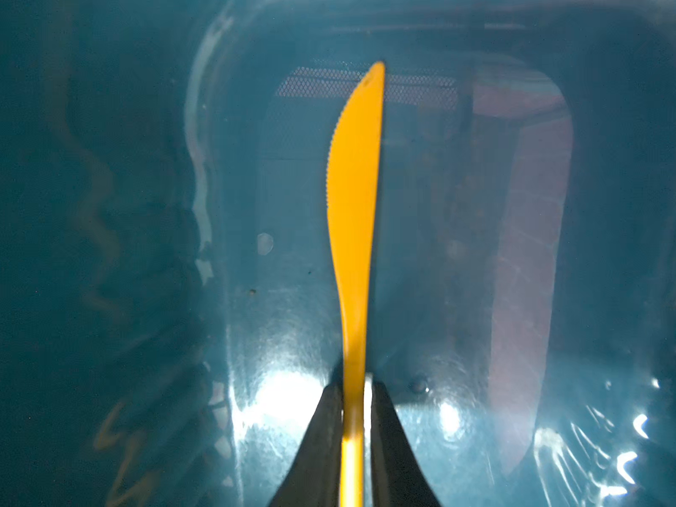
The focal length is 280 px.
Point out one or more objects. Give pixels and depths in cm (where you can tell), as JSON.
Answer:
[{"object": "orange knife", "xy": [355, 210], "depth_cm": 8.1}, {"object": "dark blue tub", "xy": [88, 220]}]

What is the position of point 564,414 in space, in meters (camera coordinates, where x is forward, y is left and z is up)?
(0.087, -0.072, -0.047)

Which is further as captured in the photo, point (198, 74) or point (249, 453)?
point (249, 453)

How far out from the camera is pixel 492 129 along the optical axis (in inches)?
2.82

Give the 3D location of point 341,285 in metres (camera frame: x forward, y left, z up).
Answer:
(0.087, -0.001, -0.009)

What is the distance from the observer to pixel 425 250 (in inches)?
3.24

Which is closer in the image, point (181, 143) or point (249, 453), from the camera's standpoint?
point (181, 143)

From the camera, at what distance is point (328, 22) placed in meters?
0.07

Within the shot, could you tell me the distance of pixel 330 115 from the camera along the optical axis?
0.251 feet

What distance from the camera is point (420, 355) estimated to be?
0.09 metres

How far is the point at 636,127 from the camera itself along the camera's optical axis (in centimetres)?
6.5

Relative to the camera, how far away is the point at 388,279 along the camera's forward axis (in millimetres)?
86

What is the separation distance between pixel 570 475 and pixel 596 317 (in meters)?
0.05

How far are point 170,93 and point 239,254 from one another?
43mm

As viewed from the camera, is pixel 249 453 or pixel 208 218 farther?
pixel 249 453

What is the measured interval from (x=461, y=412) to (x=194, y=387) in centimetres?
8.6

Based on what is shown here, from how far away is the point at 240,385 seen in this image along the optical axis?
0.10 m

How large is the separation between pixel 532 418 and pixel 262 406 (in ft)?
0.29
